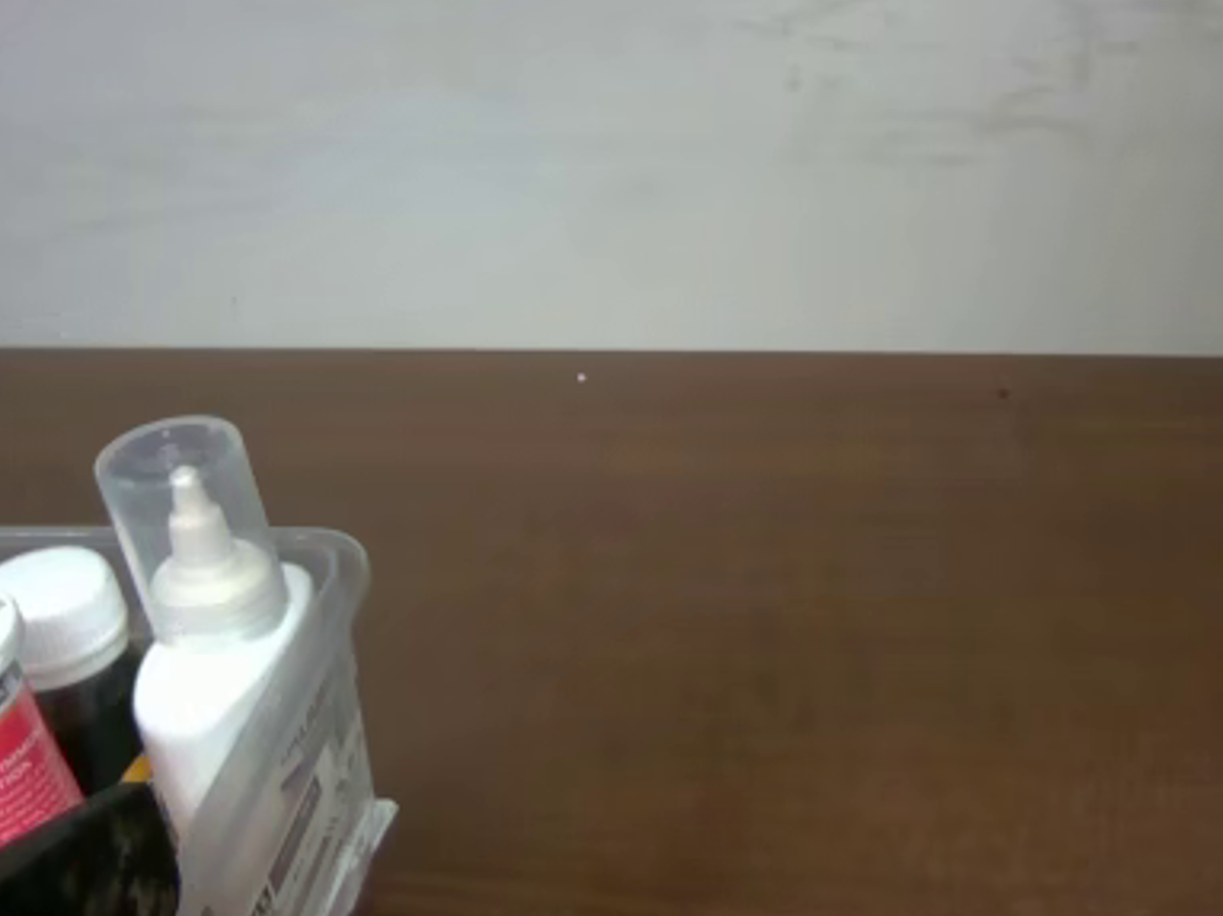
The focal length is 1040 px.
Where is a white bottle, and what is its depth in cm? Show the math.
Location: (221, 595)
Edges: (154, 630), (308, 607)
Size in pixels = sqrt((308 - 154)**2 + (630 - 607)**2) = 156 px
Physical size ~ 3.4 cm
Distance from the camera = focal length * physical size / size in pixels = 1040 * 3.4 / 156 = 22.7 cm
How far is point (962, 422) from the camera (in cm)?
54.0
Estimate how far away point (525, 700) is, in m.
0.366
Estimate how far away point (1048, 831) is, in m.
0.309
